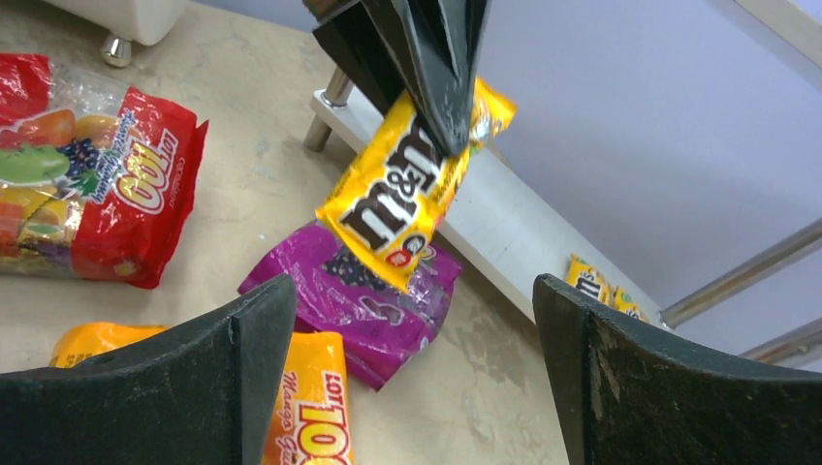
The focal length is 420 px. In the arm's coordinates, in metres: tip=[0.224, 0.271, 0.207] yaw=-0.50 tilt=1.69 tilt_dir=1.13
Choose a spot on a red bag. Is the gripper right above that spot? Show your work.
Red bag: pixel (101, 142)
Going straight down, the gripper lands at: (300, 422)
Gap right in the image ~ -0.165 m
Gap up in the image ~ 0.133 m
Image right, in the arm's axes = (cos(yaw), sin(yaw)) = (cos(-0.50), sin(-0.50)) = (0.878, -0.479)
Image up, in the arm's axes = (-sin(yaw), cos(yaw)) = (0.479, 0.878)
Move = gap right * image right + gap up * image up = -0.165 * (0.878, -0.479) + 0.133 * (0.479, 0.878) = (-0.081, 0.196) m
New position = tip + move = (0.224, 0.271) + (-0.081, 0.196) = (0.143, 0.467) m
Length of the move = sqrt((-0.081)**2 + 0.196**2) = 0.212 m
Lined up (within 0.02 m)? 0.212 >= 0.02, so no
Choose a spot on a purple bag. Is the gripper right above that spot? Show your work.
Purple bag: pixel (386, 322)
Going straight down, the gripper lands at: (300, 422)
Gap right in the image ~ 0.052 m
Gap up in the image ~ 0.092 m
Image right, in the arm's axes = (cos(yaw), sin(yaw)) = (cos(-0.50), sin(-0.50)) = (0.878, -0.479)
Image up, in the arm's axes = (-sin(yaw), cos(yaw)) = (0.479, 0.878)
Move = gap right * image right + gap up * image up = 0.052 * (0.878, -0.479) + 0.092 * (0.479, 0.878) = (0.090, 0.056) m
New position = tip + move = (0.224, 0.271) + (0.090, 0.056) = (0.314, 0.327) m
Length of the move = sqrt(0.090**2 + 0.056**2) = 0.106 m
Lined up (within 0.02 m)? 0.106 >= 0.02, so no
